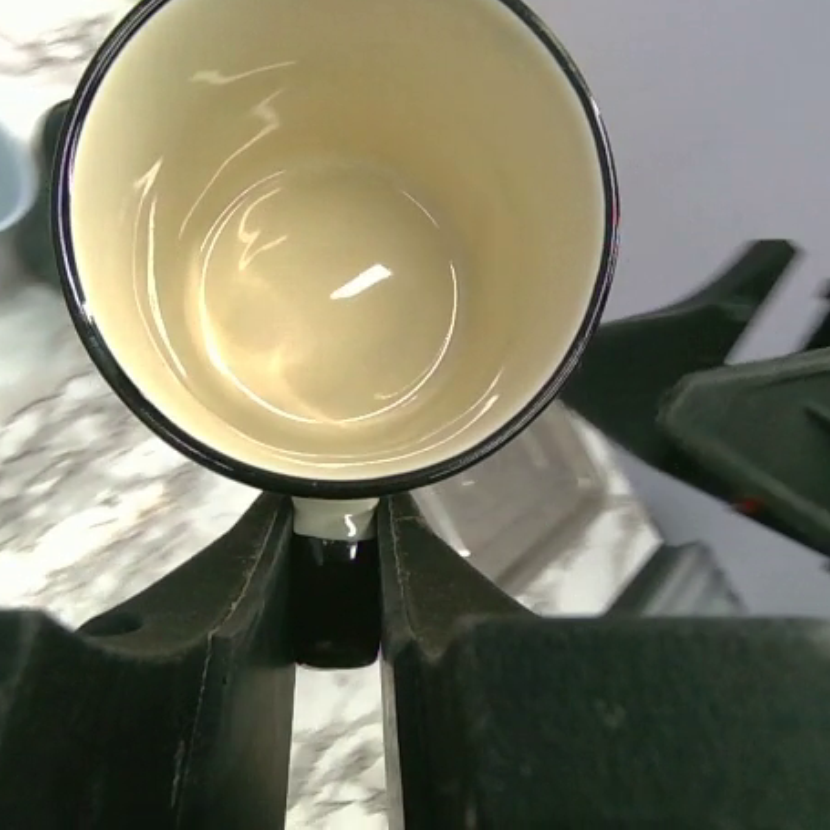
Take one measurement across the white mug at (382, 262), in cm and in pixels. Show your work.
True span: about 8.4 cm
Edges: (132, 11), (535, 415)
Span in pixels = sqrt((535 - 132)^2 + (415 - 11)^2) = 571 px
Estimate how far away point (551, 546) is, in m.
0.62
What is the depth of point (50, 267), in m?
0.42
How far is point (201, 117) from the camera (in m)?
0.12
